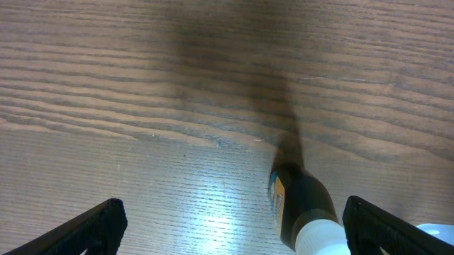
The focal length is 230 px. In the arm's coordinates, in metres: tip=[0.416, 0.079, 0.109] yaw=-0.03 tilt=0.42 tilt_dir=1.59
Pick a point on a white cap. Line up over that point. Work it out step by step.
White cap: pixel (320, 238)
Where the gripper would land: (230, 159)
Error right in the image ≈ 0.042 m
Error up in the image ≈ -0.016 m
Image right, in the arm's axes = (cos(yaw), sin(yaw)) = (cos(-0.03), sin(-0.03)) = (1.000, -0.030)
Image up, in the arm's axes = (-sin(yaw), cos(yaw)) = (0.030, 1.000)
Move = error right * image right + error up * image up = 0.042 * (1.000, -0.030) + (-0.016) * (0.030, 1.000) = (0.042, -0.017) m
New position = tip + move = (0.416, 0.079) + (0.042, -0.017) = (0.458, 0.062) m
Length of the move = sqrt(0.042^2 + (-0.017)^2) = 0.045 m
Already lined up (within 0.02 m)? 0.045 >= 0.02, so no
